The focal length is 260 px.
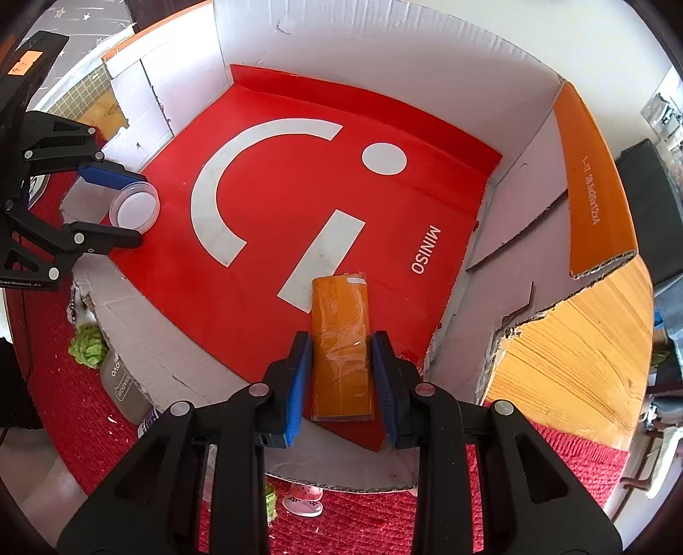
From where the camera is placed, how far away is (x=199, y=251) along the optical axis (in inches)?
6.33

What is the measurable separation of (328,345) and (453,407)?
2.55 inches

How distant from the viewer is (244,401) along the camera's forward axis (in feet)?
0.236

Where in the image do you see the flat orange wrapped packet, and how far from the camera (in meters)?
(340,346), 0.118 meters

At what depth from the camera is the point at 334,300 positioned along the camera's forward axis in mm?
127

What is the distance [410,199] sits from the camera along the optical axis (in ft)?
0.555

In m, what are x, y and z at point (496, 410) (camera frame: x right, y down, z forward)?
(0.049, 0.040, 0.065)

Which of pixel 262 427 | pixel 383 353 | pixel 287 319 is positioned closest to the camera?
pixel 262 427

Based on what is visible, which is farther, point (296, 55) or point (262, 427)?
point (296, 55)

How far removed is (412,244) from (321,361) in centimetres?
9.0

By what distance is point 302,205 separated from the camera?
0.168m

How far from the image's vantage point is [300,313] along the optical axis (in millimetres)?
146

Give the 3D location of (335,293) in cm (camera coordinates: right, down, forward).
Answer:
(-0.2, 0.6, 12.8)

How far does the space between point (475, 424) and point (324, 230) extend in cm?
13.4

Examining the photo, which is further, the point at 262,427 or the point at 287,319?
the point at 287,319

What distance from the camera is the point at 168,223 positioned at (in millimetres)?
165

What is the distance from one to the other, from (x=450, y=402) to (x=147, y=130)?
27.7 cm

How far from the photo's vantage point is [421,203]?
6.62 inches
